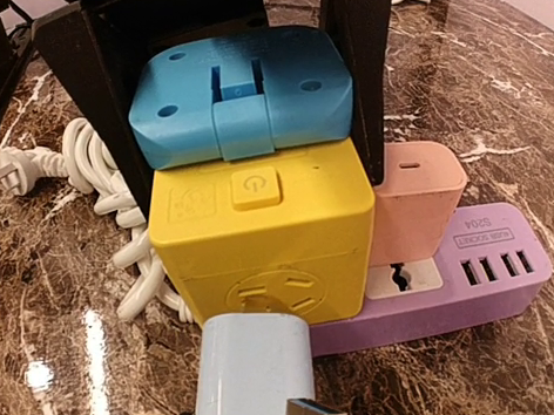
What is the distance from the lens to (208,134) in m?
0.10

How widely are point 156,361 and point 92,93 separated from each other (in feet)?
0.38

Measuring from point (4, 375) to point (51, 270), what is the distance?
0.214 feet

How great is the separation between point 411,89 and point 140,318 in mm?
269

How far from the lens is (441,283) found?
15.3 cm

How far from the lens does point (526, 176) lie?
0.793 feet

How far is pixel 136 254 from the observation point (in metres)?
0.18

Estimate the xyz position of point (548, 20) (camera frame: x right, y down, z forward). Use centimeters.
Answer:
(43.3, -30.0, 49.4)

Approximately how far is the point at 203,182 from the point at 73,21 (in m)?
0.06

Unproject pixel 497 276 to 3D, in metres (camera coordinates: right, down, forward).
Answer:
(0.096, 0.029, 0.155)

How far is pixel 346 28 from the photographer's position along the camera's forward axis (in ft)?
0.33

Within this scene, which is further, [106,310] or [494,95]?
[494,95]

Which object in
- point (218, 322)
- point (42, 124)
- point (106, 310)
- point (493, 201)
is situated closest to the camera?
point (218, 322)

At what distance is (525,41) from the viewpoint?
16.19 inches

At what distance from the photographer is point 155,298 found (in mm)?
179

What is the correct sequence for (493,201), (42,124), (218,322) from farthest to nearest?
(42,124) → (493,201) → (218,322)

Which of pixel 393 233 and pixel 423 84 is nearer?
pixel 393 233

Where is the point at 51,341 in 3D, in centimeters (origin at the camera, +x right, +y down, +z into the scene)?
(-11.0, 6.5, 16.7)

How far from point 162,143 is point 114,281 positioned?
115 mm

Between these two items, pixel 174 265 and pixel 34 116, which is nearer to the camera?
pixel 174 265

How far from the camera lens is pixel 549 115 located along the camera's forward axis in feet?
0.97

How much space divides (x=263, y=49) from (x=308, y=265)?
6.6cm

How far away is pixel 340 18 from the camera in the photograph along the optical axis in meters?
0.10
